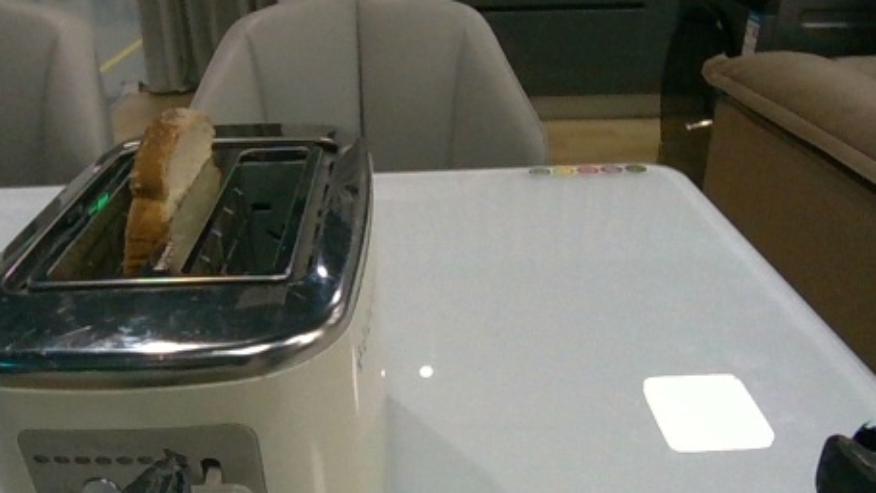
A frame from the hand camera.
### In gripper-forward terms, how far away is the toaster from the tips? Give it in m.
0.132 meters.

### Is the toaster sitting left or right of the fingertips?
Left.

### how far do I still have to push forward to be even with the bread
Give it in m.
0.253 meters.

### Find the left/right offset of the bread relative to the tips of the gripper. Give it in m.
Left by 0.114 meters.

